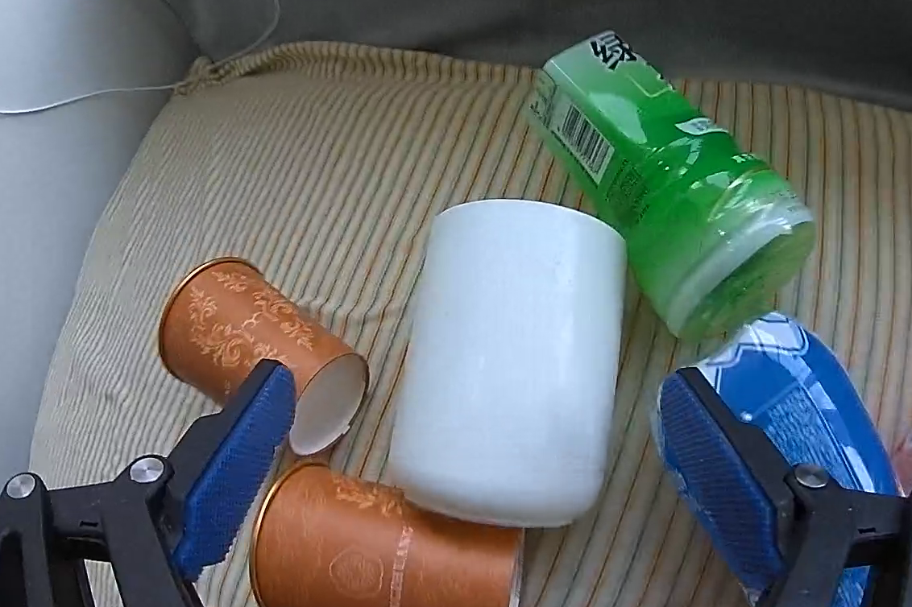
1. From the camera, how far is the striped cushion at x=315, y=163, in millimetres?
About 303 mm.
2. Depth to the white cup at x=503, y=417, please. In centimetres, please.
About 12.8 cm.
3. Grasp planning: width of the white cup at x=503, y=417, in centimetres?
About 6.5 cm.
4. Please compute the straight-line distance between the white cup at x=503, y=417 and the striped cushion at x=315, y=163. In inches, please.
About 8.9 in.
